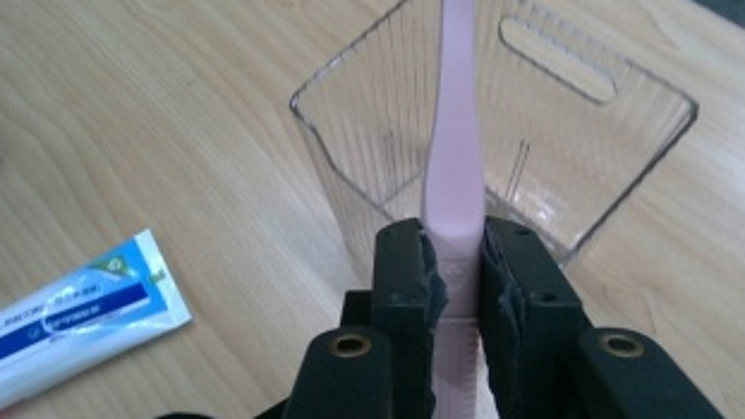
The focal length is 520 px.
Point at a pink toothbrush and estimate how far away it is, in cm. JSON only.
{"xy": [453, 178], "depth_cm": 9.3}
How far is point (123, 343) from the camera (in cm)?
24.1
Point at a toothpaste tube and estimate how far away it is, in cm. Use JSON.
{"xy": [113, 305], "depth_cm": 24.8}
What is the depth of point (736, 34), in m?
0.340
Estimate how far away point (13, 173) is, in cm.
30.5
